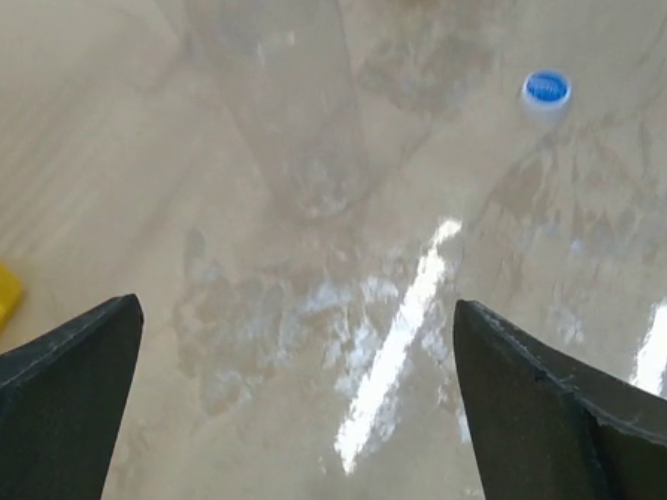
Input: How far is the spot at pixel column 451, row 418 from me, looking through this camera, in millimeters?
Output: approximately 300 mm
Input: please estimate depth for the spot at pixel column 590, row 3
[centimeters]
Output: approximately 39.6 cm
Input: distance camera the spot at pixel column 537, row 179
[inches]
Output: approximately 13.7 in
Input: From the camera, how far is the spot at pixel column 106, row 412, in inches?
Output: approximately 5.0 in
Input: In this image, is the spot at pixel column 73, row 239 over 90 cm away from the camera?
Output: no
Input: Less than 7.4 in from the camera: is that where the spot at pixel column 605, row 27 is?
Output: no
